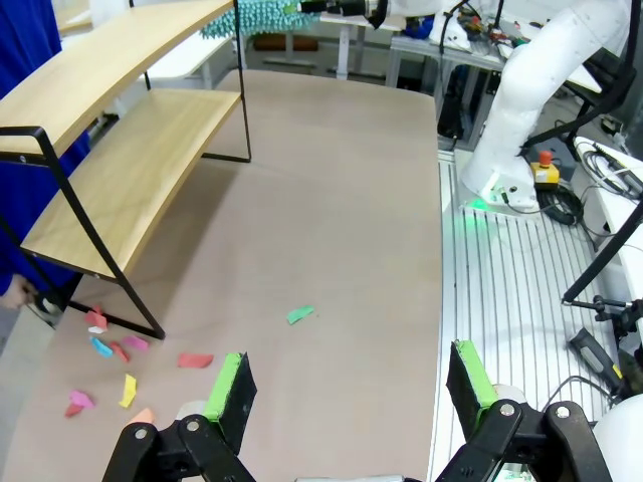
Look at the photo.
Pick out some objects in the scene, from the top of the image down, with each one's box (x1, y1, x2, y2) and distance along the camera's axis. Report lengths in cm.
wooden shelf: [0, 0, 233, 156], 27.8 cm
wooden shelf: [22, 89, 240, 278], 45.6 cm
green paper scrap: [287, 305, 314, 325], 52.7 cm
red paper scrap: [85, 310, 108, 330], 49.5 cm
blue paper scrap: [90, 336, 114, 357], 46.6 cm
red paper scrap: [178, 353, 214, 369], 47.2 cm
yellow paper scrap: [120, 375, 137, 409], 43.2 cm
pink paper scrap: [69, 390, 95, 409], 41.1 cm
orange paper scrap: [128, 408, 155, 425], 41.5 cm

